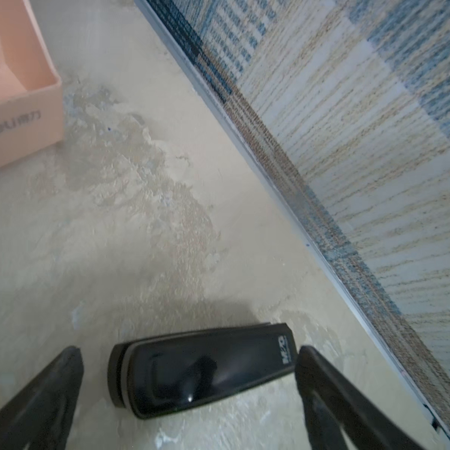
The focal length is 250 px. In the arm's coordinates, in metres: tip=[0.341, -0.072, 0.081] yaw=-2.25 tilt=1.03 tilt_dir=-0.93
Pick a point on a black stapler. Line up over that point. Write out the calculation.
Black stapler: at (200, 374)
Spot straight below the gripper: (171, 368)
Offset right in the picture ≈ 0.015 m
Offset up in the picture ≈ -0.002 m
Picture right, in the arm's axes = (cos(yaw), sin(yaw)) = (cos(-2.25), sin(-2.25)) = (-0.628, -0.778)
Picture up, in the arm's axes = (-sin(yaw), cos(yaw)) = (0.778, -0.628)
Move = offset right * picture right + offset up * picture up = 0.015 * (-0.628, -0.778) + (-0.002) * (0.778, -0.628) = (-0.011, -0.010) m
New position = tip + move = (0.341, -0.072) + (-0.011, -0.010) = (0.330, -0.082) m
Distance to move = sqrt((-0.011)^2 + (-0.010)^2) = 0.015 m
Already lined up (within 0.02 m)? 0.015 < 0.02, so yes
